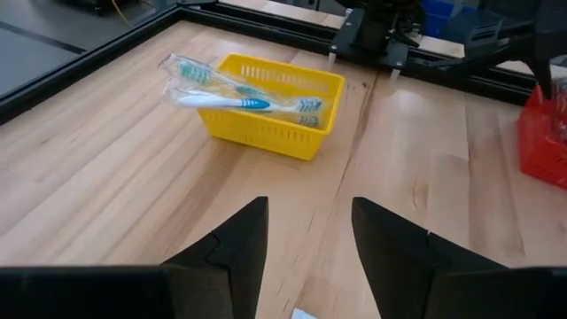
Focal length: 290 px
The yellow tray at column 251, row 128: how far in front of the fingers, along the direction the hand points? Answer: 203 millimetres
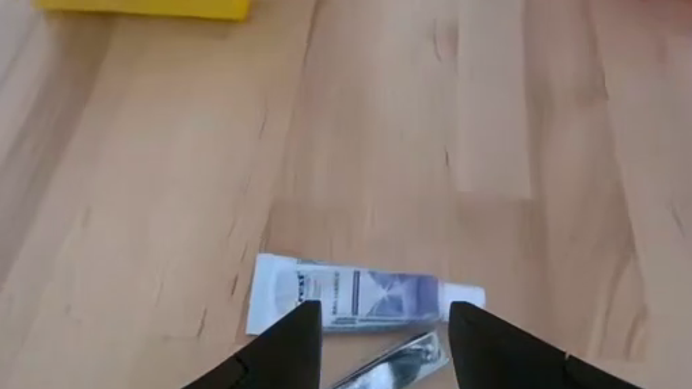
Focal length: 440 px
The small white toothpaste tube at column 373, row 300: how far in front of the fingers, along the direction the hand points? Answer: 70 millimetres
